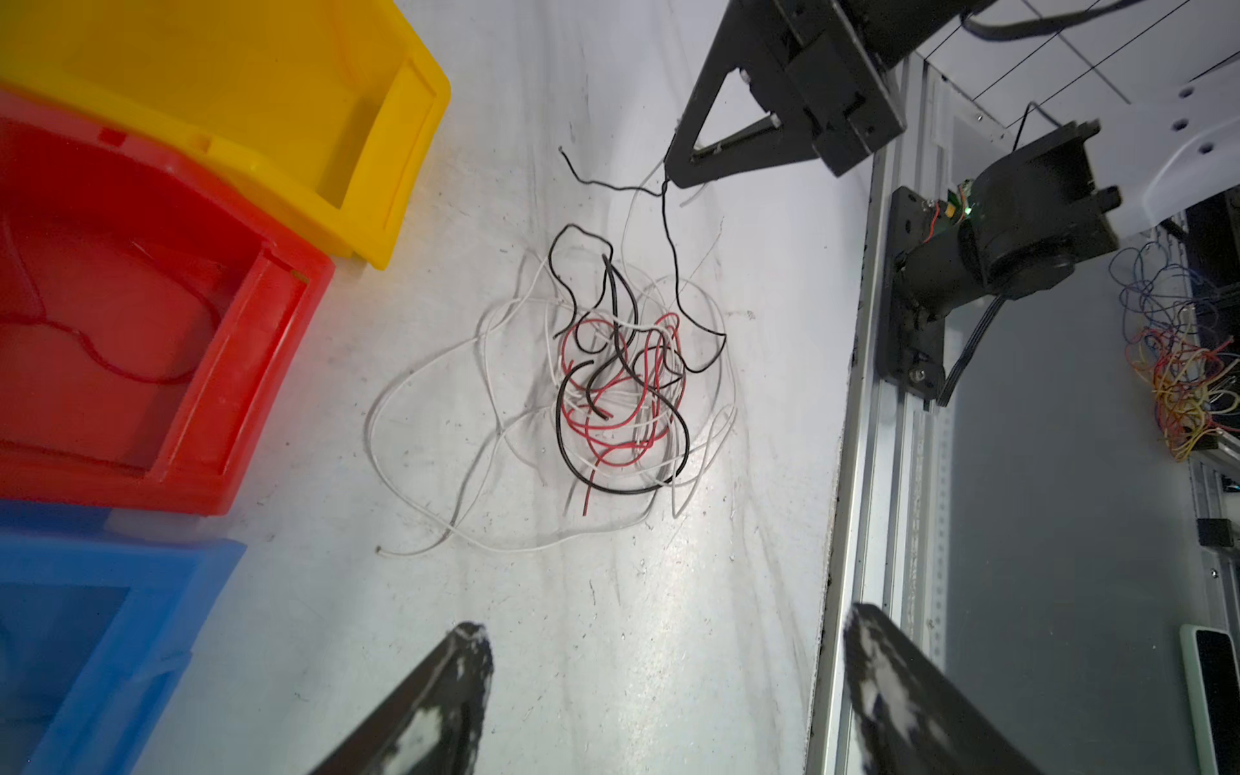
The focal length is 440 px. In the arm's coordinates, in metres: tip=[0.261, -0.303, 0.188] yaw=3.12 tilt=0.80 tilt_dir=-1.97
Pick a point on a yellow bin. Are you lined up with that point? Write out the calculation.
Yellow bin: at (299, 92)
Going straight down, the gripper lands at: (536, 562)
Gap right in the picture ≈ -0.148 m
Gap up in the picture ≈ 0.240 m
Picture right, in the arm's axes = (cos(yaw), sin(yaw)) = (cos(3.12), sin(3.12)) = (-1.000, 0.022)
Picture up, in the arm's axes = (-sin(yaw), cos(yaw)) = (-0.022, -1.000)
Move = gap right × picture right + gap up × picture up = -0.148 × (-1.000, 0.022) + 0.240 × (-0.022, -1.000) = (0.143, -0.243) m
Target = tip + move = (0.261, -0.303) + (0.143, -0.243) = (0.404, -0.546) m
Distance to move = √(0.143² + (-0.243)²) = 0.282 m
Lined up (within 0.02 m)? 0.282 ≥ 0.02, so no
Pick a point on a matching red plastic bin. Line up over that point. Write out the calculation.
Matching red plastic bin: at (161, 292)
Going straight down, the gripper lands at: (536, 562)
Gap right in the picture ≈ -0.184 m
Gap up in the picture ≈ 0.120 m
Picture right, in the arm's axes = (cos(yaw), sin(yaw)) = (cos(3.12), sin(3.12)) = (-1.000, 0.022)
Picture up, in the arm's axes = (-sin(yaw), cos(yaw)) = (-0.022, -1.000)
Move = gap right × picture right + gap up × picture up = -0.184 × (-1.000, 0.022) + 0.120 × (-0.022, -1.000) = (0.181, -0.124) m
Target = tip + move = (0.261, -0.303) + (0.181, -0.124) = (0.442, -0.427) m
Distance to move = √(0.181² + (-0.124)²) = 0.219 m
Lined up before the move (within 0.02 m)? 0.219 ≥ 0.02, so no
